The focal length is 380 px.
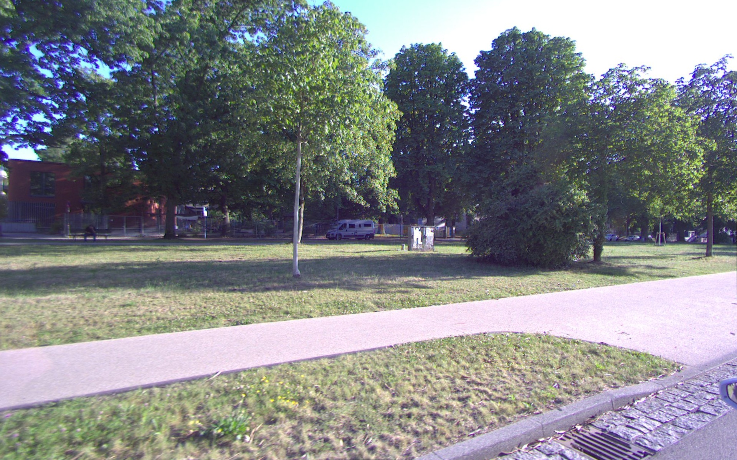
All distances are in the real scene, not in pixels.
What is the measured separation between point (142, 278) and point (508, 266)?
32.7 ft

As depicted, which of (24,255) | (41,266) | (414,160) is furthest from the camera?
(414,160)

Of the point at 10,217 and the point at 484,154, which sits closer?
the point at 484,154

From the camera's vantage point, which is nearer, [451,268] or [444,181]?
[451,268]

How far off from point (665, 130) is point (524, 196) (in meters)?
4.26

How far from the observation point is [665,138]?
37.2 ft

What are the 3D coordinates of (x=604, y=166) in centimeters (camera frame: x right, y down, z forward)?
(856, -233, 1385)

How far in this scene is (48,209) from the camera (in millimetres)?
47646

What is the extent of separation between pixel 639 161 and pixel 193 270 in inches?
573

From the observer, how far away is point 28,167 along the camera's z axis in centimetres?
4432

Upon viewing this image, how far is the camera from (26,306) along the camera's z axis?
5.19 meters

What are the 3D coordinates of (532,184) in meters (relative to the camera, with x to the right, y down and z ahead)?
(5.77, -1.66, 13.53)

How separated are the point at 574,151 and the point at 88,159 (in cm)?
4861

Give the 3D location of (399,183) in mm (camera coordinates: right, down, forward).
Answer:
(2749, -4694, 37378)

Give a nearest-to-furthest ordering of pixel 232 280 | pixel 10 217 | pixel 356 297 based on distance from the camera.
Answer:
pixel 356 297, pixel 232 280, pixel 10 217

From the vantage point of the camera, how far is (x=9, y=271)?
335 inches

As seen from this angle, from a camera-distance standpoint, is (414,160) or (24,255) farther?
(414,160)

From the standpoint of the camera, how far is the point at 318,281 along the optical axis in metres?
7.67

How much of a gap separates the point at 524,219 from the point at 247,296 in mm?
9289

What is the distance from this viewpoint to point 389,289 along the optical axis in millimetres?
7650

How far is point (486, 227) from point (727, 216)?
64249mm

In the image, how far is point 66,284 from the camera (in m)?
7.07

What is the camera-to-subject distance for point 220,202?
4459cm
